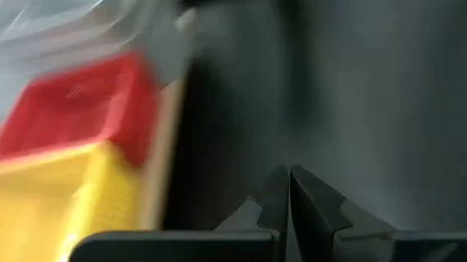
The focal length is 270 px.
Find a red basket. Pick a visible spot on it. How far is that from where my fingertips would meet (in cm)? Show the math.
Where the fingertips would meet: pixel (289, 175), depth: about 11.0 cm
Red basket: pixel (82, 110), depth: about 35.2 cm
Forward = object depth - fingertip depth = 35.2 - 11.0 = 24.2 cm
Right of the fingertips: about -25.4 cm
Down from the fingertips: about -4.5 cm
Straight-line distance = sqrt(forward^2 + right^2 + down^2) = sqrt(24.2^2 + (-25.4)^2 + (-4.5)^2) = 35.4 cm
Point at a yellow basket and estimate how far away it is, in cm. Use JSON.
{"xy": [49, 205], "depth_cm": 30.3}
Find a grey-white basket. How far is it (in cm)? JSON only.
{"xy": [66, 20], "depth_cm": 26.6}
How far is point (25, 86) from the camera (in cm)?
31.4
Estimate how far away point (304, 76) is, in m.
0.34
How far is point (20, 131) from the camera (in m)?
0.30
